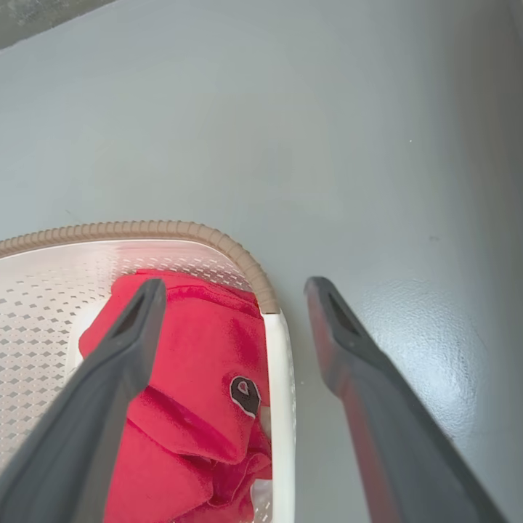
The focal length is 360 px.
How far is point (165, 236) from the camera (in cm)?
23.1
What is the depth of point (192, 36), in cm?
41.9
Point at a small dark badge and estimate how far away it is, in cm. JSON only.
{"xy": [245, 393], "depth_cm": 23.3}
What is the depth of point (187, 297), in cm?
25.6
